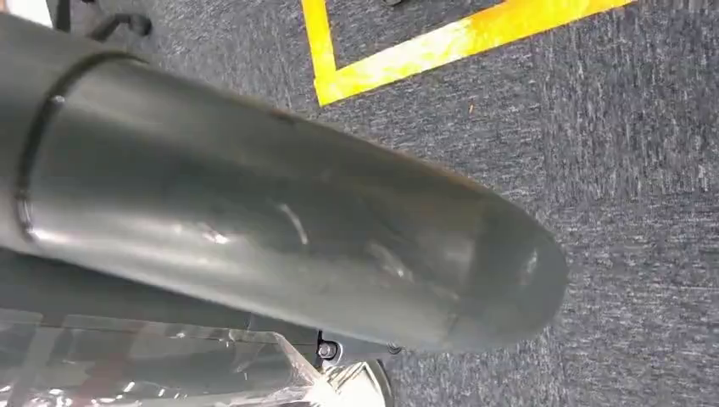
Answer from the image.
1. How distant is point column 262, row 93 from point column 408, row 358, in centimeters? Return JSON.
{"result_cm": 66.3}
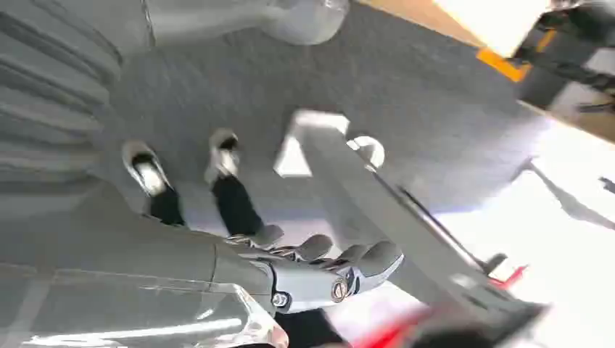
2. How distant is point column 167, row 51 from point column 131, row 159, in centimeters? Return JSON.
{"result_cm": 39.2}
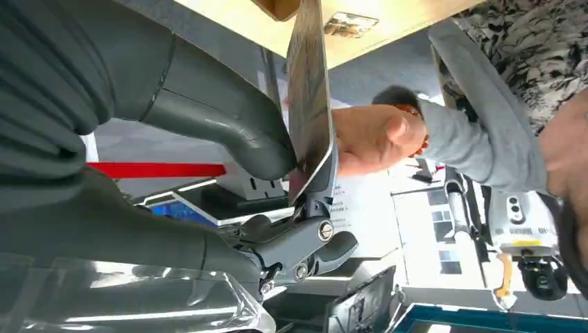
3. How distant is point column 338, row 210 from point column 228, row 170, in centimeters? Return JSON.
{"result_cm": 493.5}
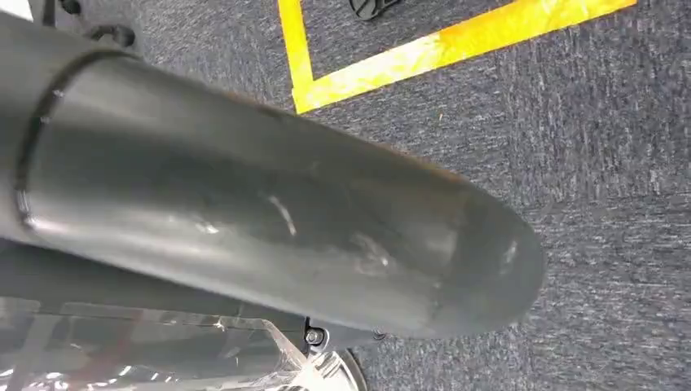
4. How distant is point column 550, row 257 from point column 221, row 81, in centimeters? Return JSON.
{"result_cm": 80.8}
